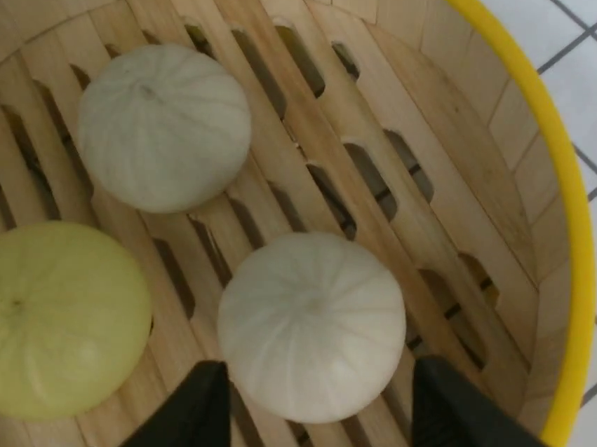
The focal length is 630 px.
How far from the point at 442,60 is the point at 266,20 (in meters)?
0.068

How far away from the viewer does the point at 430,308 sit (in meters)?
0.200

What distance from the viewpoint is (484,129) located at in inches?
8.05

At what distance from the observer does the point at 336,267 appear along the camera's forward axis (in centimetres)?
17.5

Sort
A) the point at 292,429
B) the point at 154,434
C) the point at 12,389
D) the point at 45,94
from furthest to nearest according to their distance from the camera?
1. the point at 45,94
2. the point at 292,429
3. the point at 12,389
4. the point at 154,434

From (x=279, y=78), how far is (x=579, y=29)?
5.06 inches

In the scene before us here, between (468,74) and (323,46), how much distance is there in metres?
0.056

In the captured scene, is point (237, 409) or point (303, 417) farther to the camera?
point (237, 409)

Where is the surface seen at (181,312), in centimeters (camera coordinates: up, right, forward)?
(-2.9, -3.8, 20.4)

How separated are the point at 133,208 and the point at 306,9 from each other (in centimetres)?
9.6

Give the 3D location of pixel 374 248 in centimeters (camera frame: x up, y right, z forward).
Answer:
(-0.8, 2.5, 21.0)

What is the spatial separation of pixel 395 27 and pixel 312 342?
4.60 inches

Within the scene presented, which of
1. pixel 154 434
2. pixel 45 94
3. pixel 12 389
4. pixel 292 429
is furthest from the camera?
pixel 45 94

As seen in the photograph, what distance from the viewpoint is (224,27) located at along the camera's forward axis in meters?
0.239

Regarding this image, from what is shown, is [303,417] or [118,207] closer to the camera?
[303,417]

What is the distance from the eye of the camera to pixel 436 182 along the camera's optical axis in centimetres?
21.3

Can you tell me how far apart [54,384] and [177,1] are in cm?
14.8

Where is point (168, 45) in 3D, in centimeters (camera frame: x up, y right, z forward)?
(5.6, -4.1, 20.2)

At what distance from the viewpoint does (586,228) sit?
0.559 feet

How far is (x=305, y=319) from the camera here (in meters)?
0.167

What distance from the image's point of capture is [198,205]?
0.211 metres

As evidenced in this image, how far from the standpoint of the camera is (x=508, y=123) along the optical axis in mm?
194

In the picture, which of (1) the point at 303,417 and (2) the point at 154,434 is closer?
(2) the point at 154,434
